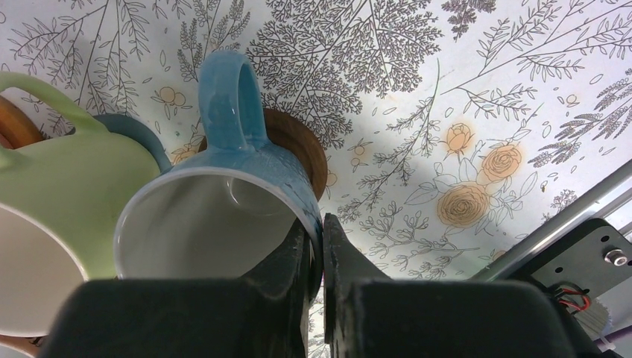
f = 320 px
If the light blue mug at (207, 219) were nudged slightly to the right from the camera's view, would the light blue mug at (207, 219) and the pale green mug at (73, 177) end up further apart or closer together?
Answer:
further apart
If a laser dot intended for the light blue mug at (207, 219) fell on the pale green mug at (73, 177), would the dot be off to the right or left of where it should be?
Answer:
left
